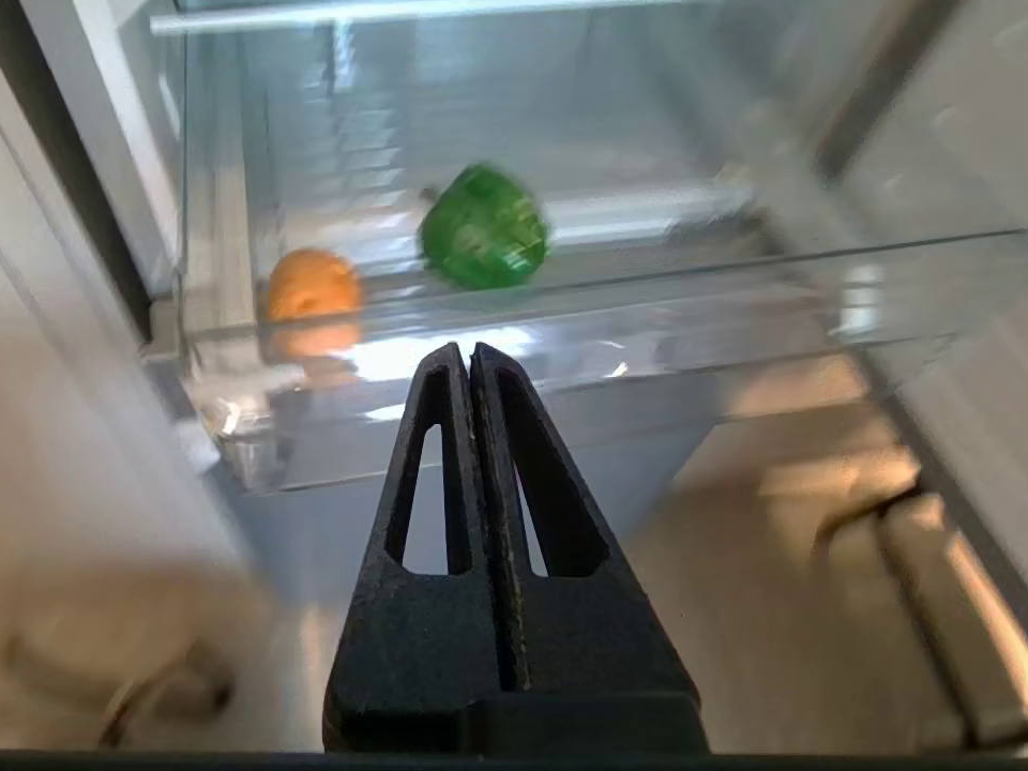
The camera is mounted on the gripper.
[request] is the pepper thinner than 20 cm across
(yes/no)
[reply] yes
